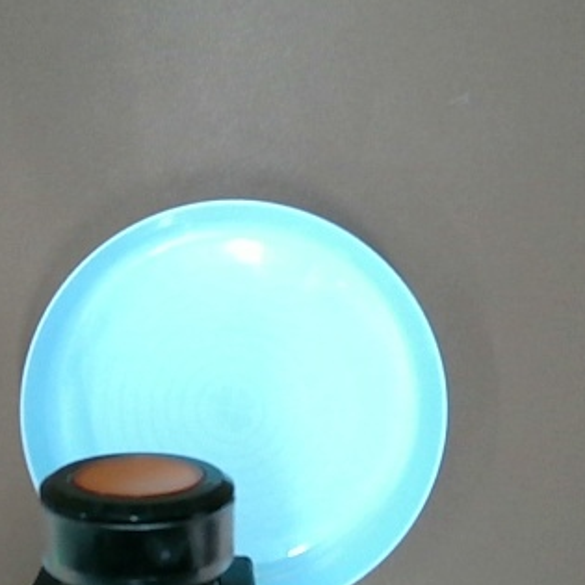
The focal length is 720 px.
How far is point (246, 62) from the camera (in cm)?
31.5
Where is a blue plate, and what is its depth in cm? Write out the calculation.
Position in the image: (335, 379)
Opposite edges: (62, 286), (430, 492)
Span in the image = sqrt((430 - 62)**2 + (492 - 286)**2) = 422 px
Physical span ~ 18.4 cm
Distance = focal length * physical span / span in the image = 720 * 18.4 / 422 = 31.4 cm
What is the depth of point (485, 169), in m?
0.319
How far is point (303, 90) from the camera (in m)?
0.316
